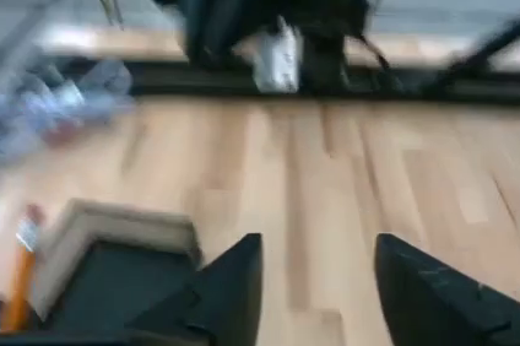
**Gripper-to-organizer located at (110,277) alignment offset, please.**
15.4cm to the left and 13.1cm down, then it's aligned.

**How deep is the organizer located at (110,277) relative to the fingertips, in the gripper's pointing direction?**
Roughly 18.3cm.

